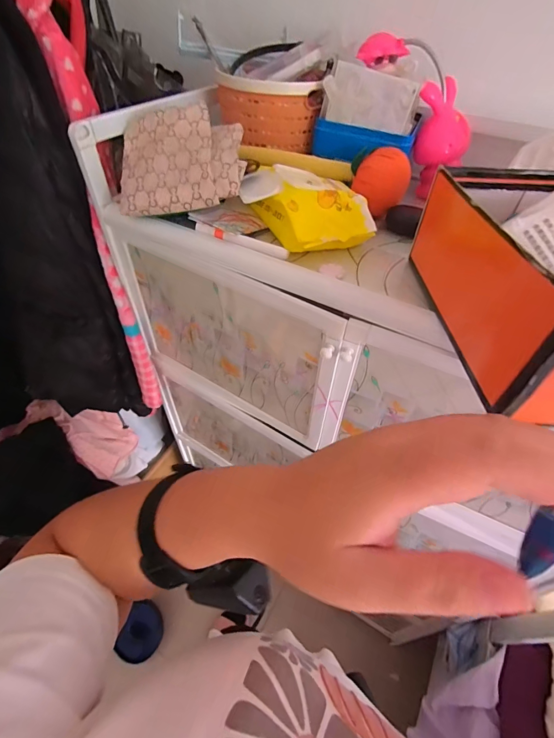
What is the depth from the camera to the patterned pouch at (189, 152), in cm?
43.4
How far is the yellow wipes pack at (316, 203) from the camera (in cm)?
43.7
